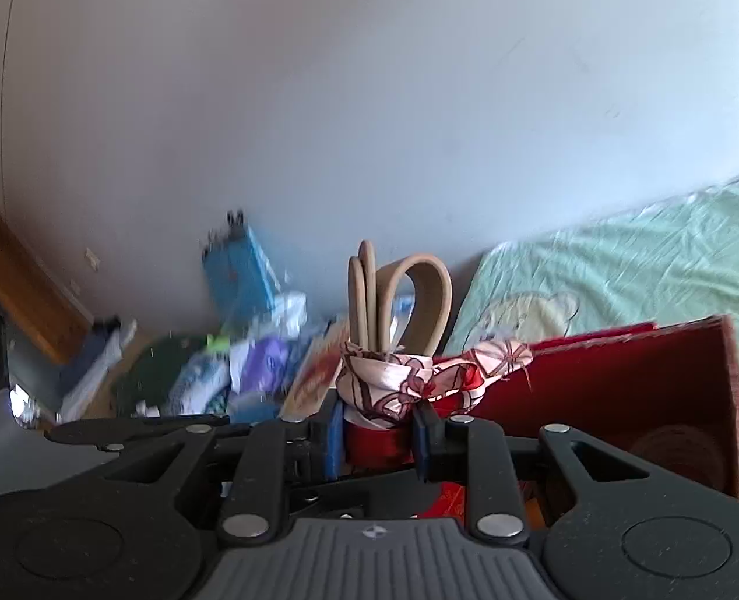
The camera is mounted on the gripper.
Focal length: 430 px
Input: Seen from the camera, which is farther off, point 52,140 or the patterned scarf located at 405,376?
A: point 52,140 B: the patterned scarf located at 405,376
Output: A
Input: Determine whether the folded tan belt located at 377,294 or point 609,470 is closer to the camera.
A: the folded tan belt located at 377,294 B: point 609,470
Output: B
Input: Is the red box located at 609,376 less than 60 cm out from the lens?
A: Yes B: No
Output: A
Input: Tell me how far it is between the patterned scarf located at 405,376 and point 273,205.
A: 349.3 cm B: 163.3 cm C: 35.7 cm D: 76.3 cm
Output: D
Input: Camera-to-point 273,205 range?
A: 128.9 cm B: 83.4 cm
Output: B
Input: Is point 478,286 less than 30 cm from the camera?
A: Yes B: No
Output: B
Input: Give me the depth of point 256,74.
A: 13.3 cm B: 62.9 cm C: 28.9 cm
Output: B
